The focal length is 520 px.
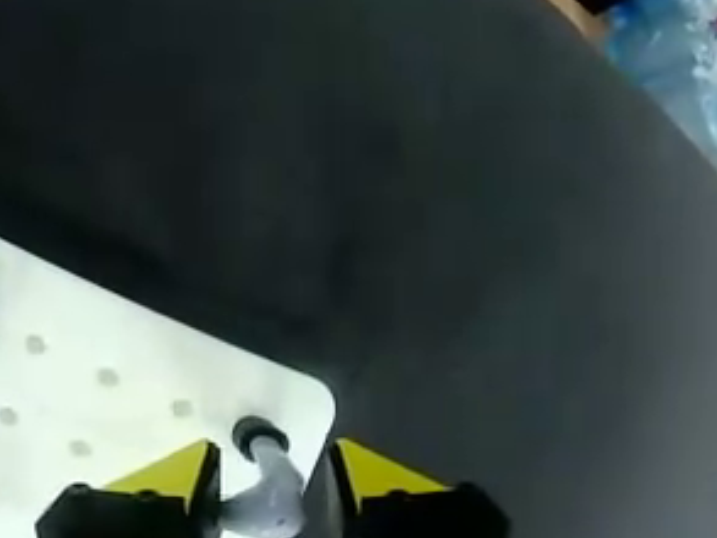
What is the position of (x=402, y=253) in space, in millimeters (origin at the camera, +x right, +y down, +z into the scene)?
(13, -5, 155)

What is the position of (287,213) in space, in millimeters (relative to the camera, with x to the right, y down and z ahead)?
(-19, -15, 140)

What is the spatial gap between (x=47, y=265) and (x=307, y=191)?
0.072m

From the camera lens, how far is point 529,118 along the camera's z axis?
18.8cm

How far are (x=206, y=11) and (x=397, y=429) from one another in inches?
5.39

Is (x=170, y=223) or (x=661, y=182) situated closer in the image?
(x=170, y=223)

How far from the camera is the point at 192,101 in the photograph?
131 millimetres

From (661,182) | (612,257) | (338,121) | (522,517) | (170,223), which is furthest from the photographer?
(661,182)

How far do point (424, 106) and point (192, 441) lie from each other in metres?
0.124

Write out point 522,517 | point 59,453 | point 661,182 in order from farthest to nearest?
point 661,182 → point 522,517 → point 59,453

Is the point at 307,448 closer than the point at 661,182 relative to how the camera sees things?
Yes

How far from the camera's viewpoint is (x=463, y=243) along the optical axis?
0.166 meters

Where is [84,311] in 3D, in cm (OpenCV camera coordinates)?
(-6.4, 1.0, 11.0)

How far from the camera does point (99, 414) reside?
0.359 feet

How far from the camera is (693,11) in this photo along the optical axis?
44.18 inches

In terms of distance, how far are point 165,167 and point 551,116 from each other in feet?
0.494

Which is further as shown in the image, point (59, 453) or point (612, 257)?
point (612, 257)

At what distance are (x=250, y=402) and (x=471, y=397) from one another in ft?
0.242

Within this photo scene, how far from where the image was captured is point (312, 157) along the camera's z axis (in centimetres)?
14.5

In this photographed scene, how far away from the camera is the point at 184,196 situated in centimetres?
12.8

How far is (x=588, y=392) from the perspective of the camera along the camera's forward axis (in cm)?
19.0

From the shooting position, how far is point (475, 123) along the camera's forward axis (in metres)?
0.174

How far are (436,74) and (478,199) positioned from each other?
4.5 cm
